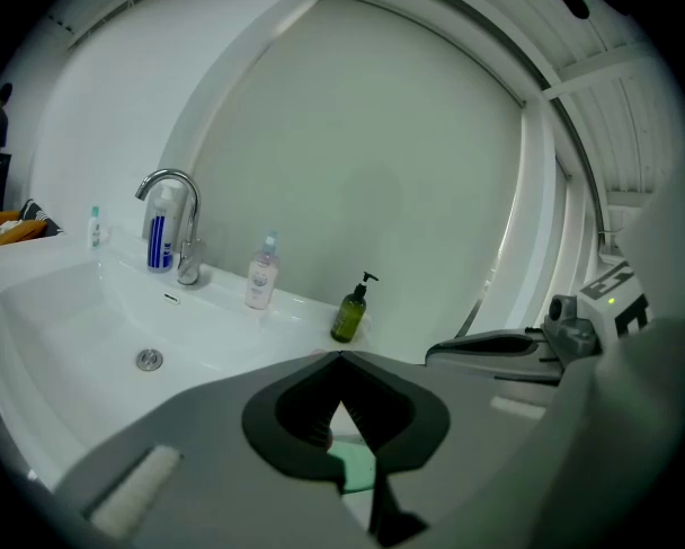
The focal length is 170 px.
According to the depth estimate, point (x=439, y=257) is 74cm from the camera.
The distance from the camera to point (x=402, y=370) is 7cm.
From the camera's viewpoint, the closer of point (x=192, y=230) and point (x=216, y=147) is point (x=192, y=230).
